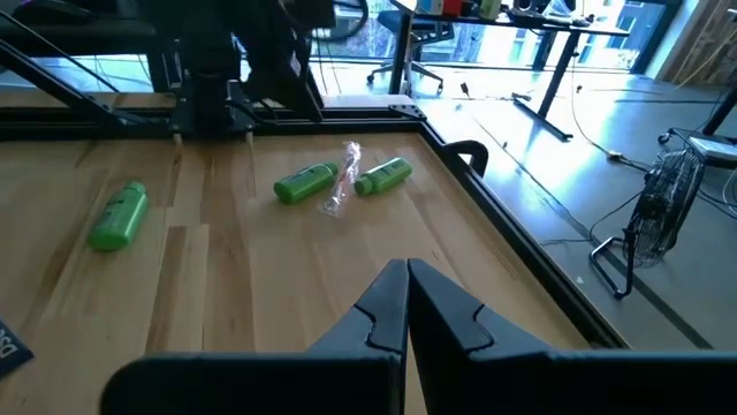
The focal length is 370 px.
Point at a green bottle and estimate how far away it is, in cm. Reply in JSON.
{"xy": [113, 231], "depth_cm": 38.3}
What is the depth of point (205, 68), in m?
0.546
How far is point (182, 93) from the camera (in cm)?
65.5
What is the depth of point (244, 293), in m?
0.371
